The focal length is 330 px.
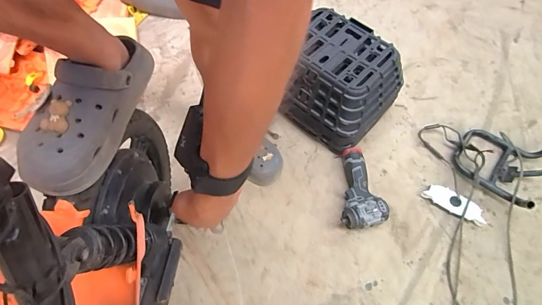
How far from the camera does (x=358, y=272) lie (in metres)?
0.76

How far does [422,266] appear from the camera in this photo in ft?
2.51

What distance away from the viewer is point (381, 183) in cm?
86.2

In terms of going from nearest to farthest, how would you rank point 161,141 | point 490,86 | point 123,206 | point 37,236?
point 37,236, point 123,206, point 161,141, point 490,86

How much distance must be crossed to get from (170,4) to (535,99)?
1159mm

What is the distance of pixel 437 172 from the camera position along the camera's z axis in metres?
0.87

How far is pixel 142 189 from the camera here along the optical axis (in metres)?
0.58

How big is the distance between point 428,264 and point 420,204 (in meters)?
0.14

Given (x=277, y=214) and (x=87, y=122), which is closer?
(x=87, y=122)

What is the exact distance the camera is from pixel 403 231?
801 millimetres

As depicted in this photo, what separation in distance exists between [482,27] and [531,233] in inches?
27.06

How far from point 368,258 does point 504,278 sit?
309 mm

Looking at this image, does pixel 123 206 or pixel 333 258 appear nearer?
pixel 123 206

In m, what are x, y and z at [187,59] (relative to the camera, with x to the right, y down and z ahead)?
(-0.265, -0.294, 1.054)

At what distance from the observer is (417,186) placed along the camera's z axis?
0.85 m

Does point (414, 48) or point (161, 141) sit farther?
point (414, 48)

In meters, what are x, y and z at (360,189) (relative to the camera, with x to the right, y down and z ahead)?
(0.216, 0.090, 0.808)

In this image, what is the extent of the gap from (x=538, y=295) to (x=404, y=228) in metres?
0.31

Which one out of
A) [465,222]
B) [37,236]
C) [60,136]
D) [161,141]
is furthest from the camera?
[465,222]

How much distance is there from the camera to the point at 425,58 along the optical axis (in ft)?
3.51

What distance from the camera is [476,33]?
109.9 cm

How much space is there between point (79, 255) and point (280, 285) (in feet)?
1.77

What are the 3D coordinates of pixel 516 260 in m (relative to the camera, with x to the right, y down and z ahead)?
(0.569, 0.251, 0.774)
